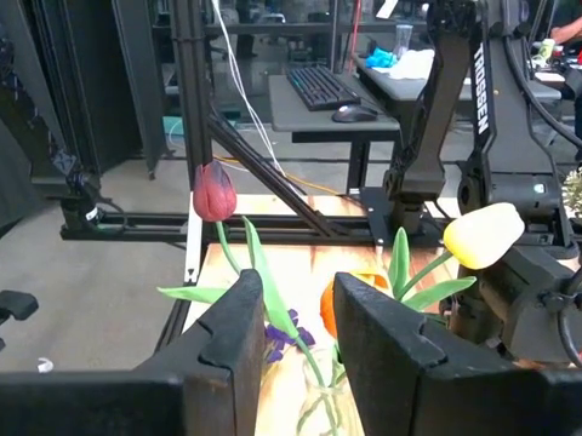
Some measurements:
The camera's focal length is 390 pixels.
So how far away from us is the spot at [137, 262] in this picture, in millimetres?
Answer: 1930 millimetres
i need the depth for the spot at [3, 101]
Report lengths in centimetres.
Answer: 50 centimetres
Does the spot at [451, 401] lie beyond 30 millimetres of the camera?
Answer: Yes
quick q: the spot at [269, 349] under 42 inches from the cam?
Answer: Yes
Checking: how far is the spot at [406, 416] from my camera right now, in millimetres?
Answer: 65 millimetres
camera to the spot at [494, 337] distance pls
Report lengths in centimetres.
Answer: 37 centimetres
